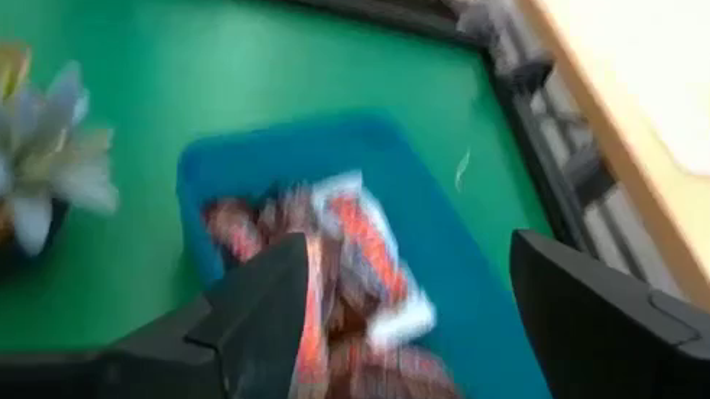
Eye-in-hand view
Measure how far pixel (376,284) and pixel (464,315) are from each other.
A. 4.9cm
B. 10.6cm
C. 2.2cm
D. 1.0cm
A.

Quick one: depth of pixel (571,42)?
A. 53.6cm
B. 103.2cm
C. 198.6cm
A.

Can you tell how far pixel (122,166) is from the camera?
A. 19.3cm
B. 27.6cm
B.

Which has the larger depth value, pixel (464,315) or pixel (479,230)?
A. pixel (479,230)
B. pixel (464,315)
A.

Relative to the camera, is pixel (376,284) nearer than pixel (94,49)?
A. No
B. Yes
B.

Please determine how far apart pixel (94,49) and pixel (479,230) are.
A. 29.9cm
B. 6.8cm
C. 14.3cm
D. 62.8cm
A.

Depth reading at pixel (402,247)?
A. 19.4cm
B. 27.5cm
B.

